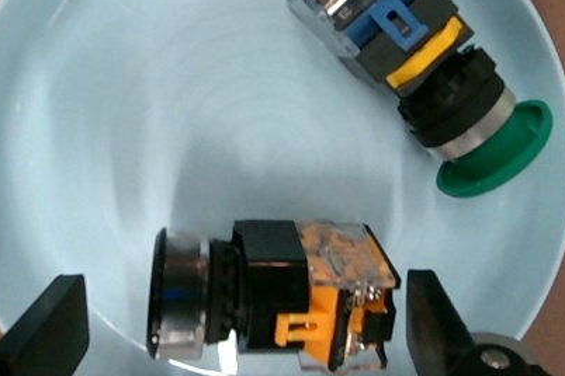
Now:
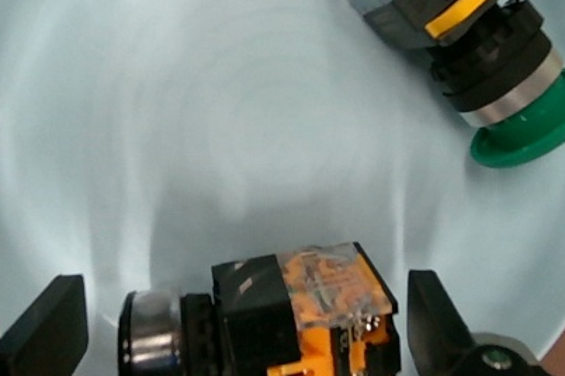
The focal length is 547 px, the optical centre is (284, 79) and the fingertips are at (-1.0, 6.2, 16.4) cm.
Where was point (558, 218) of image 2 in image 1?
[520, 235]
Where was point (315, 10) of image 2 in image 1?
[295, 49]
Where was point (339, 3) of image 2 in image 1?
[316, 43]
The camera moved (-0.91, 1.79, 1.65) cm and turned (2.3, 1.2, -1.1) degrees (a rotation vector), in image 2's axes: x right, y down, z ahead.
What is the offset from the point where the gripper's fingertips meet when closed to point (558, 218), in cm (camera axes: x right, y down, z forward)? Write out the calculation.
Same point in image 1: (520, 235)
Lens distortion: small
Without the rotation = (520, 235) rotated by (-2.3, -1.2, 1.1) degrees = (506, 262)
Parallax in x = 506 - 558 = -52 px
Pixels from centre = 506 - 284 = 222 px
Depth = (focal length * move right - pixels from centre * move ahead) / parallax = (547 * (-0.91) - 222 * 1.65) / (-52) = (-497.77 - 366.3) / (-52) = -864.07 / (-52) = 16.6 cm
Right of the camera = (x - centre x) * depth / focal length = (558 - 284) * 16.6 / 547 = 8.3 cm
Down from the camera = (y - centre y) * depth / focal length = (218 - 79) * 16.6 / 547 = 4.2 cm
Offset = (right, down, depth) - fingertips = (8.3, 4.2, 16.6) - (-1.0, 6.2, 16.4) = (9.3, -2.0, 0.2) cm
Would the fingertips close on that exact spot? no
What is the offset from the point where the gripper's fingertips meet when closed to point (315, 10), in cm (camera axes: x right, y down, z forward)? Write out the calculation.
Same point in image 1: (295, 49)
Lens distortion: small
Without the rotation = (295, 49) rotated by (-2.3, -1.2, 1.1) degrees = (284, 71)
Parallax in y = 71 - 10 = 61 px
Pixels from centre = 71 - 79 = -8 px
Depth = (focal length * move down - pixels from centre * move ahead) / parallax = (547 * 1.79 - (-8) * 1.65) / 61 = (979.13 - (-13.2)) / 61 = 992.33 / 61 = 16.3 cm
Right of the camera = (x - centre x) * depth / focal length = (315 - 284) * 16.3 / 547 = 0.9 cm
Down from the camera = (y - centre y) * depth / focal length = (10 - 79) * 16.3 / 547 = -2.1 cm
Offset = (right, down, depth) - fingertips = (0.9, -2.1, 16.3) - (-1.0, 6.2, 16.4) = (1.9, -8.3, -0.1) cm
Would the fingertips close on that exact spot? no
